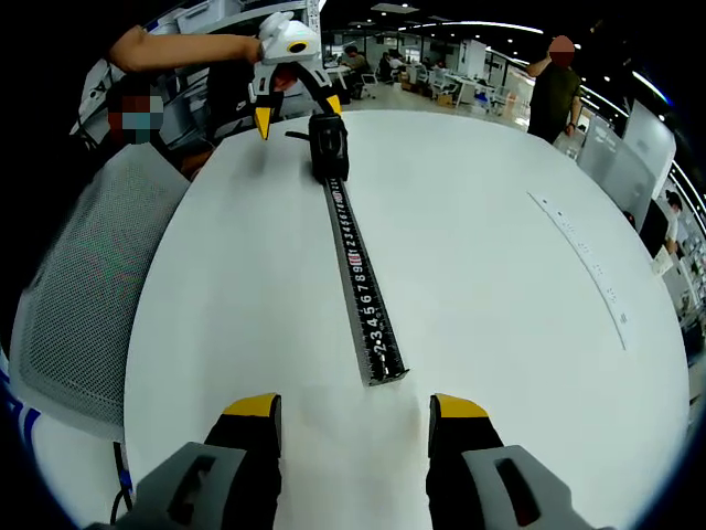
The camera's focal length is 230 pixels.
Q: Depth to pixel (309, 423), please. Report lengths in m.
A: 0.133
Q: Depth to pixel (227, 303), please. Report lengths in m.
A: 0.184
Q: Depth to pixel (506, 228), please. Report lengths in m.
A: 0.234
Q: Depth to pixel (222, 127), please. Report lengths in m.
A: 0.825
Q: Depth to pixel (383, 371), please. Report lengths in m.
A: 0.141
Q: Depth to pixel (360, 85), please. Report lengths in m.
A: 3.191
